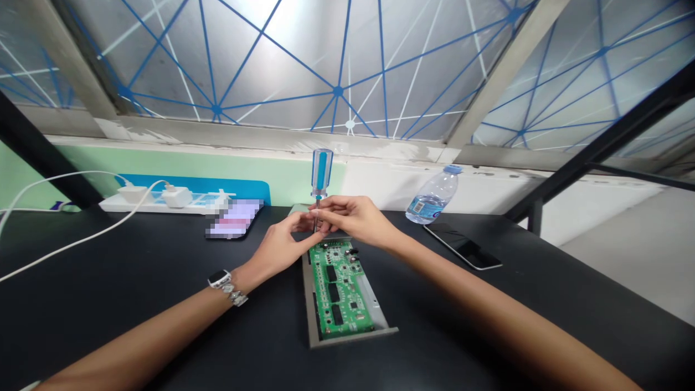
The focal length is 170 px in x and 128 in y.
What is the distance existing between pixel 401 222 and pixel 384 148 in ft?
0.88

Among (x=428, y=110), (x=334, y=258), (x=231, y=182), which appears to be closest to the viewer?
(x=334, y=258)

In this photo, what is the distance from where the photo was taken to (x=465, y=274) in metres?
0.22

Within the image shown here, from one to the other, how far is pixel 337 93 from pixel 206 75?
0.864 ft

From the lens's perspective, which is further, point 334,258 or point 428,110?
point 428,110

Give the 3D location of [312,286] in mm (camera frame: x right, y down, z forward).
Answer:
(-49, 169, 239)

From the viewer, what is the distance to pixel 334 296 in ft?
0.81

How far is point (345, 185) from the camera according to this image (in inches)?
18.07

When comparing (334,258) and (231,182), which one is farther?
(231,182)

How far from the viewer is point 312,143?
43.4 cm

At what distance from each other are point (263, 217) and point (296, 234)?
0.14 meters

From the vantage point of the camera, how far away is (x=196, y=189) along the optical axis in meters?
0.39

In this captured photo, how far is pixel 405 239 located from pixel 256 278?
0.659 ft

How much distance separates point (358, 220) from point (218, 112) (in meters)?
0.43

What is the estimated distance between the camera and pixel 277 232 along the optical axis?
0.800 ft

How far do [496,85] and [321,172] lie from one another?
0.49 m

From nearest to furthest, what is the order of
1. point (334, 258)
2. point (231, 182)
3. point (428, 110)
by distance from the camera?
point (334, 258), point (231, 182), point (428, 110)

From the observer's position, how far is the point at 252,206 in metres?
0.41

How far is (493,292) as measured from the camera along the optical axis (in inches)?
8.46

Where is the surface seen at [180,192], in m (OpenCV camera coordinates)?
(-0.349, -0.008, 0.322)

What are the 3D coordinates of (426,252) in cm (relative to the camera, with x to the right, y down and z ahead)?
(9.4, 9.2, 22.8)

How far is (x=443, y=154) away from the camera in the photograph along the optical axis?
0.53 m
